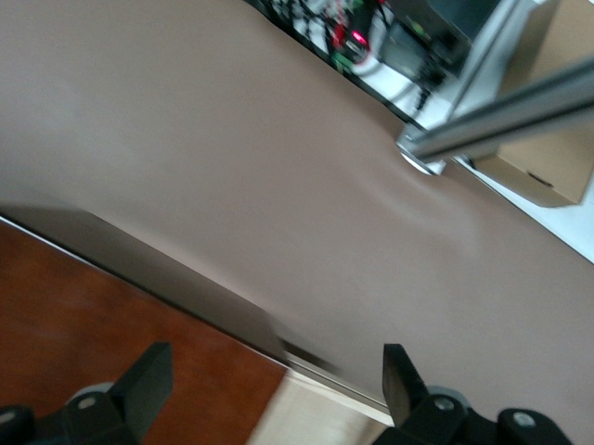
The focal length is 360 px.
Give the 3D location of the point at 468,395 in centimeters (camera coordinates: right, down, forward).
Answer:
(27.0, 27.2, 57.3)

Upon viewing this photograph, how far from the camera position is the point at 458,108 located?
0.558 m

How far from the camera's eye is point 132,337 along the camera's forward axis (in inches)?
10.39

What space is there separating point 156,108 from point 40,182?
0.167m

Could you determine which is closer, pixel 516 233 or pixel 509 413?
pixel 509 413

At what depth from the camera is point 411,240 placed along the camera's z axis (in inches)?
21.57

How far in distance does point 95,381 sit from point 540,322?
0.657 meters

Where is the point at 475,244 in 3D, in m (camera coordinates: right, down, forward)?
(0.281, 0.029, 0.574)

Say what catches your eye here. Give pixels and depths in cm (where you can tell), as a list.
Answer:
- drawer [316, 417]
- aluminium post [501, 120]: 31.3 cm
- cardboard box [548, 148]: 48.8 cm

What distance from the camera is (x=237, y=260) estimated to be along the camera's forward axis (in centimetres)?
48.9

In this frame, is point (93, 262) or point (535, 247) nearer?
point (93, 262)

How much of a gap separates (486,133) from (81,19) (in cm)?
49.3

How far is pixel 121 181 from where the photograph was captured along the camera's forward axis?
17.97 inches

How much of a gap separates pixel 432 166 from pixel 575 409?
0.504 m

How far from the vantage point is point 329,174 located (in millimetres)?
518

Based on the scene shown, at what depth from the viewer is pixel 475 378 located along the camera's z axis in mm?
576

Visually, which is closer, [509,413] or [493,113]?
[509,413]

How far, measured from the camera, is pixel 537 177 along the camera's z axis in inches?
19.17
